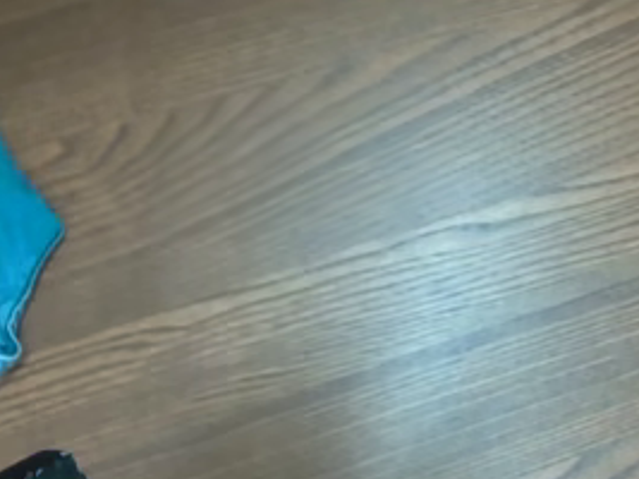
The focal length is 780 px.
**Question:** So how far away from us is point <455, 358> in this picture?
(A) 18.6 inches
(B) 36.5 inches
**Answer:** (A)

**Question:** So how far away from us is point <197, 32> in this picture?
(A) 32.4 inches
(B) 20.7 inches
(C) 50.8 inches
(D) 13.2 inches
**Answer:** (B)

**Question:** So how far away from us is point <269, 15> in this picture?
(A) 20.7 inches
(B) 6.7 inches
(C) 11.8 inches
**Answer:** (A)

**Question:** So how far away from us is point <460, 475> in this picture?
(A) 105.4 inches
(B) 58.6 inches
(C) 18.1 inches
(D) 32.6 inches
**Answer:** (C)

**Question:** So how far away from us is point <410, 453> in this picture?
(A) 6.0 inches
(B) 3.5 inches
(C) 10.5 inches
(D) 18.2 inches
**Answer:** (D)

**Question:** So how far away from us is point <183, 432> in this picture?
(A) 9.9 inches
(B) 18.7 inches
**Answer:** (B)

